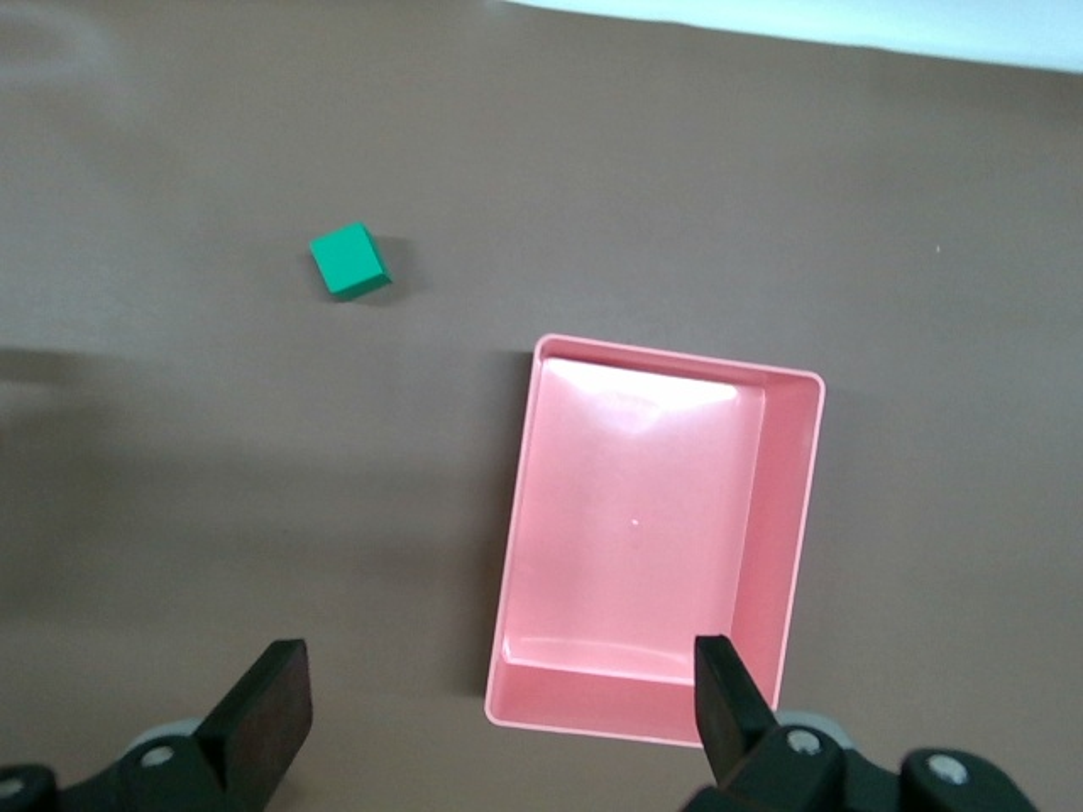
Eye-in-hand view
The straight-line distance between the green cube near (347, 257) and the pink tray near (667, 460) is 344 mm.
The green cube has a width of 51 mm.
